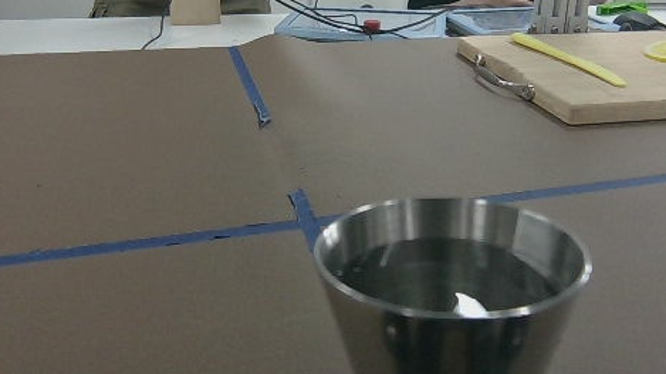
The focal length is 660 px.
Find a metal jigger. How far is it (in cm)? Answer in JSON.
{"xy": [450, 292], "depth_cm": 18.4}
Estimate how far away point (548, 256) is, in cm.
17.6
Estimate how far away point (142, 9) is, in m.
1.520
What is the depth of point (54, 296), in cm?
29.4
